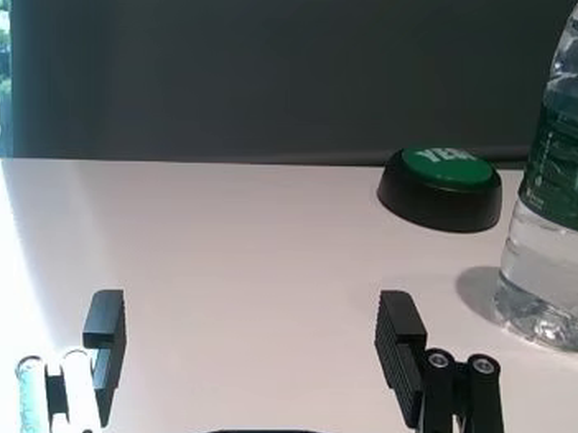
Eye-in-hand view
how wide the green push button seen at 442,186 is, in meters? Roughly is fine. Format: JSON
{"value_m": 0.08}

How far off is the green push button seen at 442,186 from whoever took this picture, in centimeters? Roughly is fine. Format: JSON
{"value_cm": 44}

